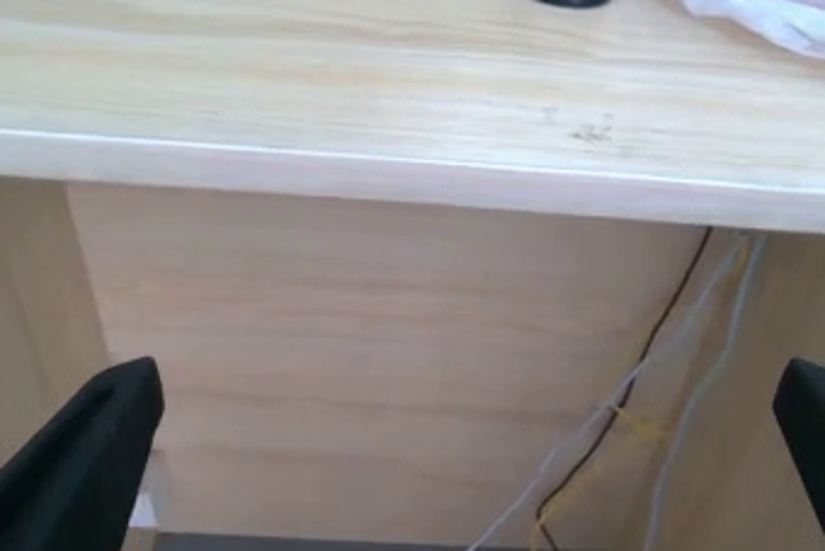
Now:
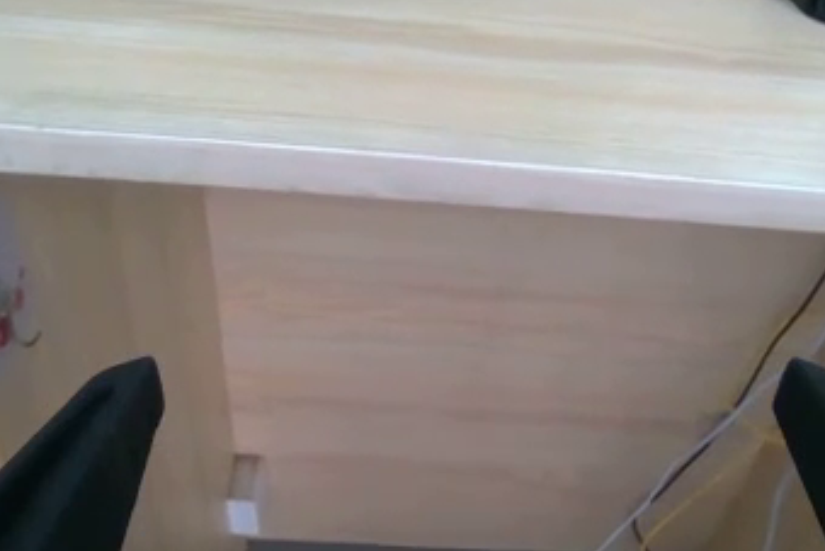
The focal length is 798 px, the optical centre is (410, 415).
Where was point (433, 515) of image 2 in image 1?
[335, 508]
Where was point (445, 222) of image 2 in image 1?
[304, 211]
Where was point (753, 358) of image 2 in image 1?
[635, 349]
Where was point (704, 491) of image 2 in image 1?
[604, 484]
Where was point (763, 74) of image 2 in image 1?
[419, 47]
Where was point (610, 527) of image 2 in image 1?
[515, 521]
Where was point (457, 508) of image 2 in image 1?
[358, 501]
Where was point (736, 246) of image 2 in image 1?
[600, 235]
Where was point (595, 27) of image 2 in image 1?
[266, 3]
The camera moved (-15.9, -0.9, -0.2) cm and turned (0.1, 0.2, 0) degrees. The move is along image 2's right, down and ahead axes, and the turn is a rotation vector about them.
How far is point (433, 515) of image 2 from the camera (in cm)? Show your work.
Same point in image 1: (335, 508)
Lens distortion: small
Without the rotation = (335, 508) rotated by (-0.1, -0.2, 0) degrees = (332, 509)
Disparity in x = 332 - 433 = -101 px
Pixels from centre = 332 - 410 = -78 px
Depth = (focal length * move right - pixels from centre * move ahead) / disparity = (798 * (-15.9) - (-78) * (-0.2)) / (-101) = (-12688.2 - 15.6) / (-101) = -12703.8 / (-101) = 125.8 cm
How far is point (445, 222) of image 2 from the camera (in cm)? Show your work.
Same point in image 1: (304, 211)
Lens distortion: small
Without the rotation = (304, 211) rotated by (-0.1, -0.2, 0) degrees = (301, 212)
Disparity in x = 301 - 445 = -144 px
Pixels from centre = 301 - 410 = -109 px
Depth = (focal length * move right - pixels from centre * move ahead) / disparity = (798 * (-15.9) - (-109) * (-0.2)) / (-144) = (-12688.2 - 21.8) / (-144) = -12710 / (-144) = 88.3 cm
